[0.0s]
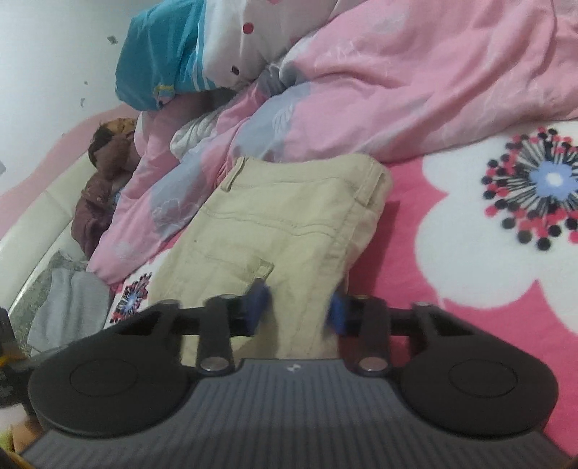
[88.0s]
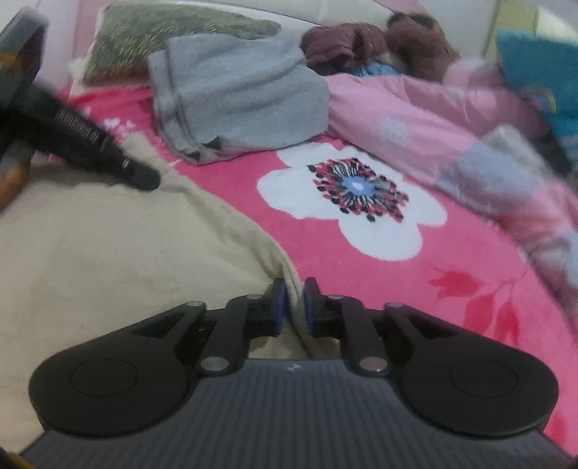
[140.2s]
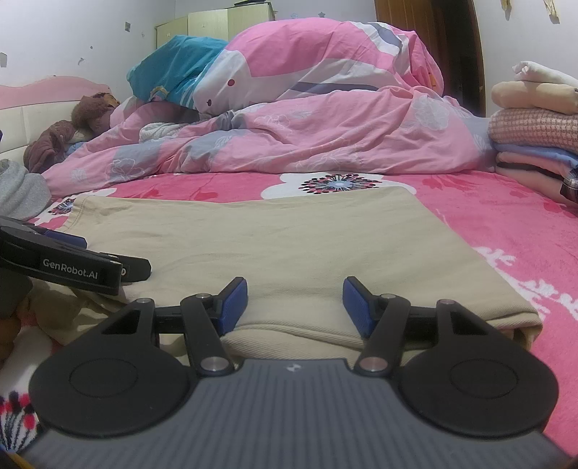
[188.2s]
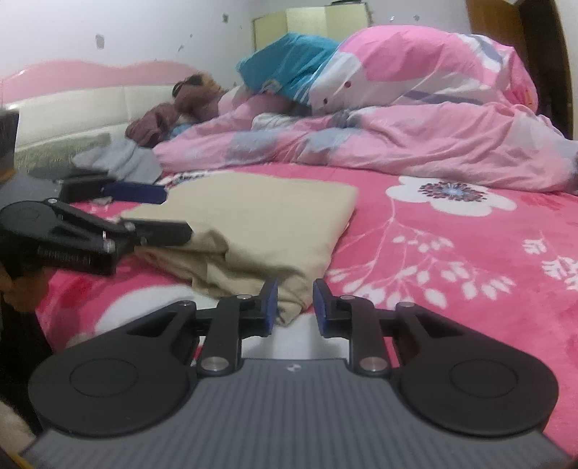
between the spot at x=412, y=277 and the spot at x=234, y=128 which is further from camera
spot at x=234, y=128

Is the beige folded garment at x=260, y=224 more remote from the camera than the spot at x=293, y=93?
No

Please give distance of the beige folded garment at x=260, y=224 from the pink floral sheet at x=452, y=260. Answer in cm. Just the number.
18.0

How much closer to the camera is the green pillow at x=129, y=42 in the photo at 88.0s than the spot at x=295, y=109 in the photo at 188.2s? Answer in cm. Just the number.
64.2

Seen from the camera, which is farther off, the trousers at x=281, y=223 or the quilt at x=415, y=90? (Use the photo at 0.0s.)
quilt

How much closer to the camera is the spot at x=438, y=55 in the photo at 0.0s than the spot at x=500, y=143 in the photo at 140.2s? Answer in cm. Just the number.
23.5

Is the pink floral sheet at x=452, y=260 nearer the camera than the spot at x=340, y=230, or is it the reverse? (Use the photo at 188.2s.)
pink floral sheet at x=452, y=260

